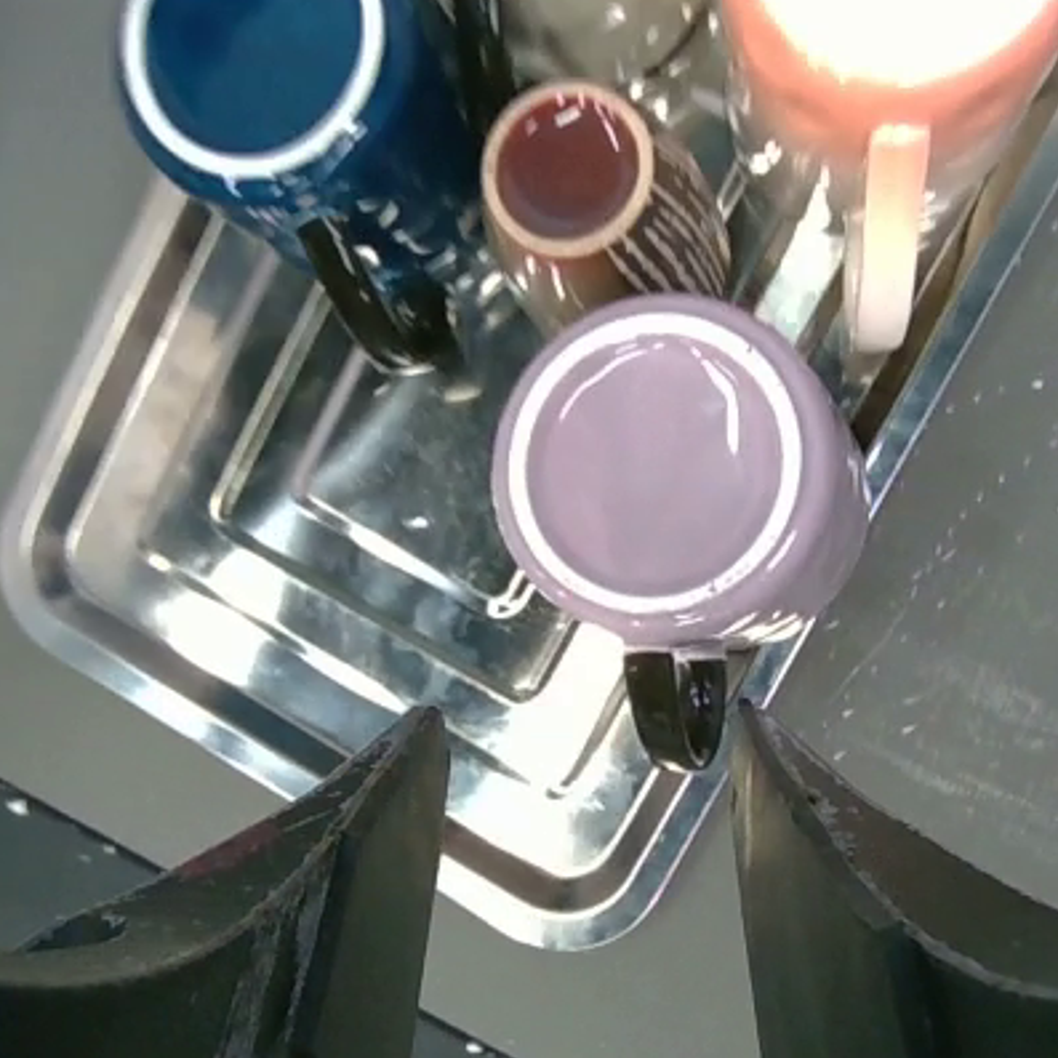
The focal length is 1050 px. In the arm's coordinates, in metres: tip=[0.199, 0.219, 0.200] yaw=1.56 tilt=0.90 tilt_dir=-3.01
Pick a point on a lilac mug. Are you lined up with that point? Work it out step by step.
Lilac mug: pixel (678, 465)
Going straight down, the gripper lands at: (670, 677)
Error right in the picture ≈ 0.003 m
Error up in the picture ≈ 0.051 m
Picture right, in the arm's axes = (cos(yaw), sin(yaw)) = (cos(1.56), sin(1.56)) = (0.011, 1.000)
Picture up, in the arm's axes = (-sin(yaw), cos(yaw)) = (-1.000, 0.011)
Move = error right × picture right + error up × picture up = 0.003 × (0.011, 1.000) + 0.051 × (-1.000, 0.011) = (-0.051, 0.004) m
New position = tip + move = (0.199, 0.219) + (-0.051, 0.004) = (0.148, 0.223) m
Distance to move = √((-0.051)² + 0.004²) = 0.051 m
Lined up (within 0.02 m)? 0.051 ≥ 0.02, so no
